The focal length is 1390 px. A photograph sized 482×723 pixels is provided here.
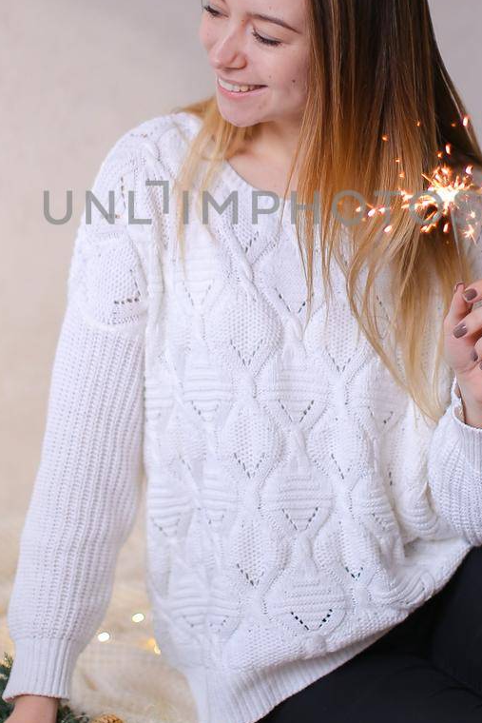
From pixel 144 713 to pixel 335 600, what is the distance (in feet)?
1.18

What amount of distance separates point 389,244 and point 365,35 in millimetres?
213

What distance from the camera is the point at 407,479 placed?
4.73 ft

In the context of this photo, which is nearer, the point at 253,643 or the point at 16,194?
the point at 253,643

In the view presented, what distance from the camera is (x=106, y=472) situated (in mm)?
1442

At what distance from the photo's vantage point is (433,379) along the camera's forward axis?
1450 mm

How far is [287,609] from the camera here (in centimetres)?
143

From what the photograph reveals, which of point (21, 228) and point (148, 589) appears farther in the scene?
point (21, 228)

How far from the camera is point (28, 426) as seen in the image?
2.38 meters

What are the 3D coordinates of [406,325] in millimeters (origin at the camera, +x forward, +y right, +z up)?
(1441, 171, 37)

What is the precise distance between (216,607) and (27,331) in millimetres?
975

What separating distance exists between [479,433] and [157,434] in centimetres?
34

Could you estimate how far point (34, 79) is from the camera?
223cm

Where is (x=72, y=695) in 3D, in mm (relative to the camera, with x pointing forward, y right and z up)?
(1720, -201, -396)

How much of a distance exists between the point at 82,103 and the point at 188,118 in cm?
79

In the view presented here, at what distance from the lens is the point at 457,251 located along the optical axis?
1.47 m

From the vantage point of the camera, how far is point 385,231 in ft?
4.64

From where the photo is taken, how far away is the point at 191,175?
1454 mm

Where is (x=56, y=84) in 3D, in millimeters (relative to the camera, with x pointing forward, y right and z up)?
(2250, -303, 454)

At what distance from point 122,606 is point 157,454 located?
60cm

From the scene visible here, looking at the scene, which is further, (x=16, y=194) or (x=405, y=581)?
(x=16, y=194)
